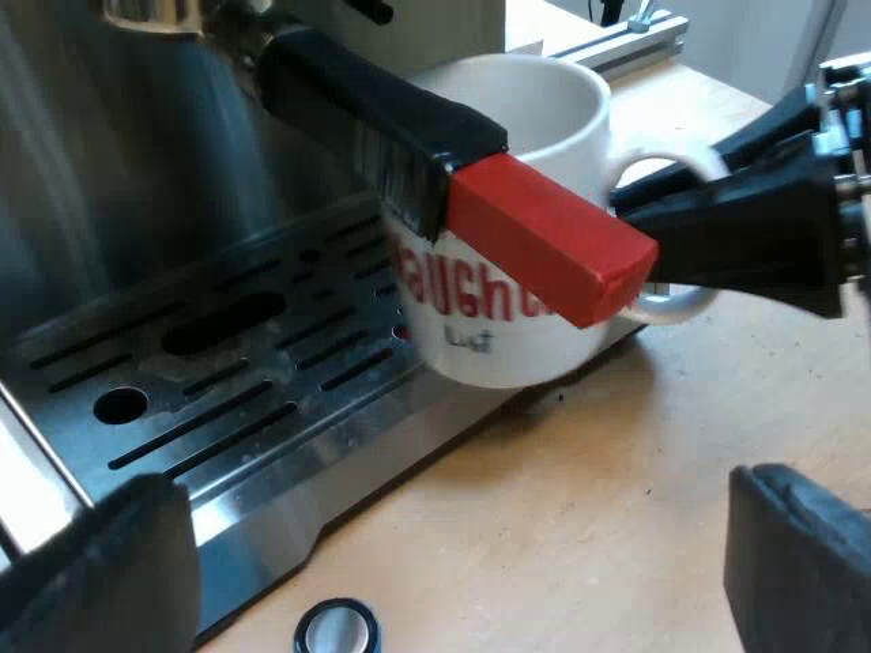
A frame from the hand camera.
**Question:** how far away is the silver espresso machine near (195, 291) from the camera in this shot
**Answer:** Approx. 361 millimeters

